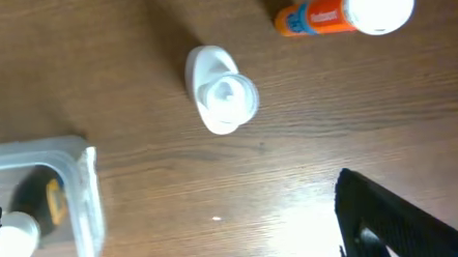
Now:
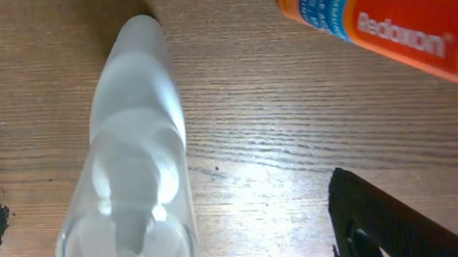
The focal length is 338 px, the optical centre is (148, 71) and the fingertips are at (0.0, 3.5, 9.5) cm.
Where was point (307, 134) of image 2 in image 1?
[317, 110]
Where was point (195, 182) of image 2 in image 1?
[248, 157]
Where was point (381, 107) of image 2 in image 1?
[362, 84]
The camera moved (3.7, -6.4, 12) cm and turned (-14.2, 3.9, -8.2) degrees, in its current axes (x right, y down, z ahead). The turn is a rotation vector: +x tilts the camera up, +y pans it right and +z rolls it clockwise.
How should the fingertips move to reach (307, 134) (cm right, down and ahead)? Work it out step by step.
In image 1: (317, 110)
Lens distortion: small
With the camera's turn undone = (317, 110) rotated by (14.2, -3.9, 8.2) degrees = (287, 48)
Parallax in y = 48 - 134 = -86 px
Pixels from centre = 48 - 71 = -23 px
Depth = (focal length * move down - pixels from centre * move ahead) / parallax = (338 * (-6.4) - (-23) * 12) / (-86) = (-2163.2 - (-276)) / (-86) = -1887.2 / (-86) = 21.9 cm
Right of the camera = (x - centre x) * depth / focal length = (307 - 148) * 21.9 / 338 = 10.3 cm
Down from the camera = (y - centre y) * depth / focal length = (134 - 71) * 21.9 / 338 = 4.1 cm
From the fingertips = (right, down, depth) - fingertips = (10.3, 4.1, 21.9) - (0.0, 3.5, 9.5) = (10.3, 0.6, 12.4) cm
Would closing now pinch that exact spot? no
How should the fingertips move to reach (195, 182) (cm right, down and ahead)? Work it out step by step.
In image 1: (248, 157)
Lens distortion: small
With the camera's turn undone = (248, 157) rotated by (14.2, -3.9, 8.2) degrees = (214, 82)
Parallax in y = 82 - 182 = -100 px
Pixels from centre = 82 - 71 = 11 px
Depth = (focal length * move down - pixels from centre * move ahead) / parallax = (338 * (-6.4) - 11 * 12) / (-100) = (-2163.2 - 132) / (-100) = -2295.2 / (-100) = 23.0 cm
Right of the camera = (x - centre x) * depth / focal length = (195 - 148) * 23.0 / 338 = 3.2 cm
Down from the camera = (y - centre y) * depth / focal length = (182 - 71) * 23.0 / 338 = 7.6 cm
From the fingertips = (right, down, depth) - fingertips = (3.2, 7.6, 23.0) - (0.0, 3.5, 9.5) = (3.2, 4.1, 13.5) cm
Would closing now pinch that exact spot? no
